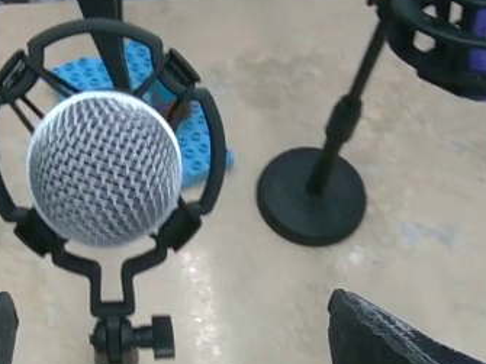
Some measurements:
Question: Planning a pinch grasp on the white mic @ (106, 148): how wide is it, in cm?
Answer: 5.0 cm

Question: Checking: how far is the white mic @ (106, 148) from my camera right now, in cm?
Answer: 19.6 cm

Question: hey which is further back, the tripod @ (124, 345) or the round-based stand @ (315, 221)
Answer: the round-based stand

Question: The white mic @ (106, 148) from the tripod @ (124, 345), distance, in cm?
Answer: 10.6 cm

